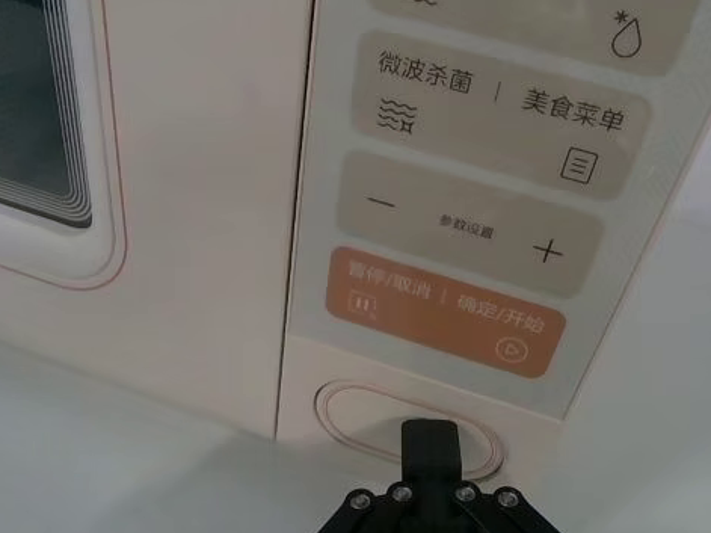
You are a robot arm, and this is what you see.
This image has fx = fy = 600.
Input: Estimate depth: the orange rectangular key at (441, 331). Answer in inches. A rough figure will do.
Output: 6 in
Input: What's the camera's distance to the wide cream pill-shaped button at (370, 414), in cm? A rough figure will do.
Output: 17 cm
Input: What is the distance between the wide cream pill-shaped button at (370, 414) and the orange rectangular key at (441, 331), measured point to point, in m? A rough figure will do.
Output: 0.04 m
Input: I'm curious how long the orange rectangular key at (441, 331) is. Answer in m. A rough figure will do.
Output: 0.06 m
